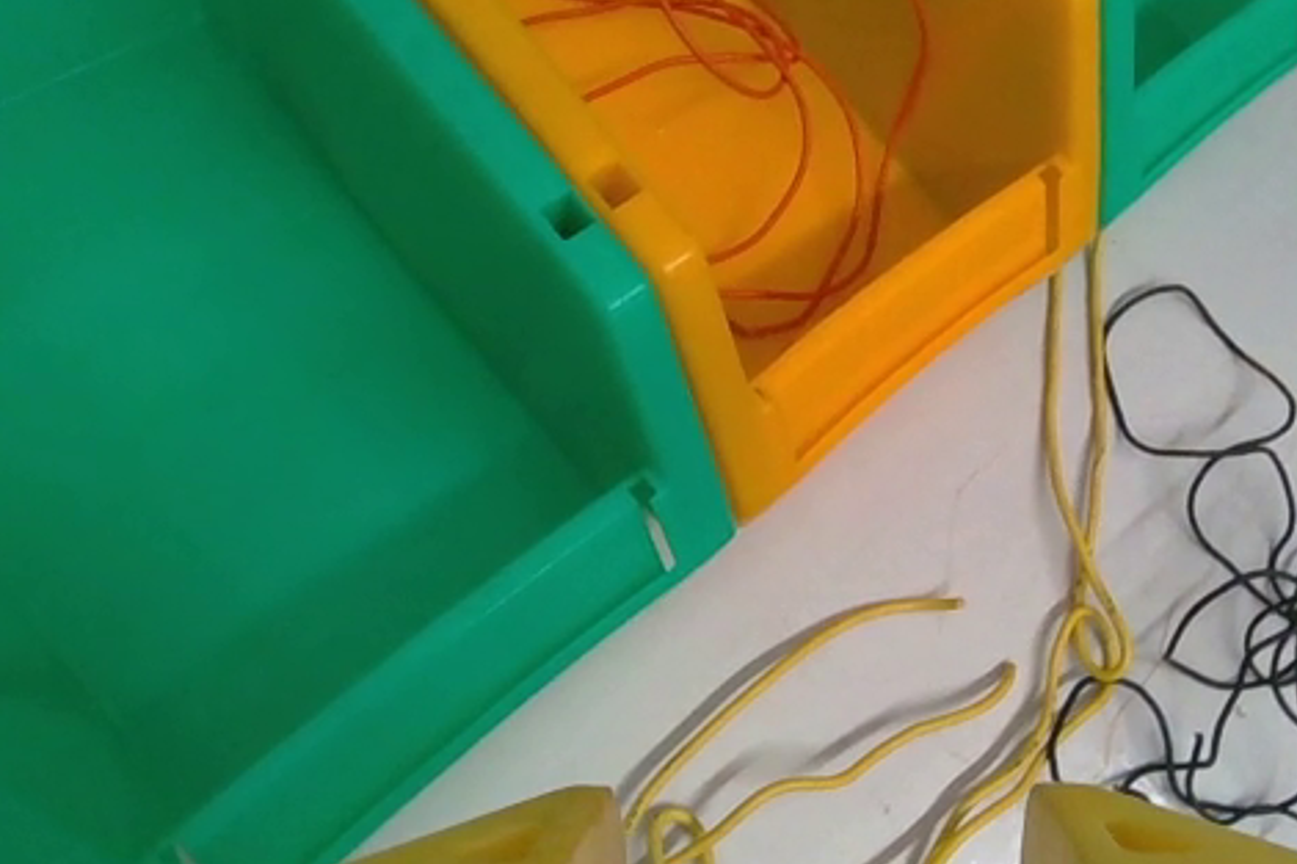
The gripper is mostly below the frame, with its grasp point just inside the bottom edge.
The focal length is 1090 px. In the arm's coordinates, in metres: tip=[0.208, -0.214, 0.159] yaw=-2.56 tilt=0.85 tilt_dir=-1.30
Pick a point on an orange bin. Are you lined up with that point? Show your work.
Orange bin: at (688, 161)
Spot straight below the gripper: (596, 839)
Offset right in the image ≈ 0.013 m
Offset up in the image ≈ 0.158 m
Image right, in the arm's axes = (cos(yaw), sin(yaw)) = (cos(-2.56), sin(-2.56)) = (-0.836, -0.549)
Image up, in the arm's axes = (-sin(yaw), cos(yaw)) = (0.549, -0.836)
Move = offset right × image right + offset up × image up = 0.013 × (-0.836, -0.549) + 0.158 × (0.549, -0.836) = (0.076, -0.139) m
Target = tip + move = (0.208, -0.214) + (0.076, -0.139) = (0.284, -0.353) m
Length of the move = √(0.076² + (-0.139)²) = 0.158 m
Lined up (within 0.02 m)? 0.158 ≥ 0.02, so no
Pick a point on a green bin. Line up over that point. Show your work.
Green bin: at (315, 440)
Spot straight below the gripper: (596, 839)
Offset right in the image ≈ -0.062 m
Offset up in the image ≈ 0.078 m
Image right, in the arm's axes = (cos(yaw), sin(yaw)) = (cos(-2.56), sin(-2.56)) = (-0.836, -0.549)
Image up, in the arm's axes = (-sin(yaw), cos(yaw)) = (0.549, -0.836)
Move = offset right × image right + offset up × image up = -0.062 × (-0.836, -0.549) + 0.078 × (0.549, -0.836) = (0.095, -0.031) m
Target = tip + move = (0.208, -0.214) + (0.095, -0.031) = (0.303, -0.245) m
Length of the move = √(0.095² + (-0.031)²) = 0.100 m
Lined up before moving (within 0.02 m)? 0.100 ≥ 0.02, so no
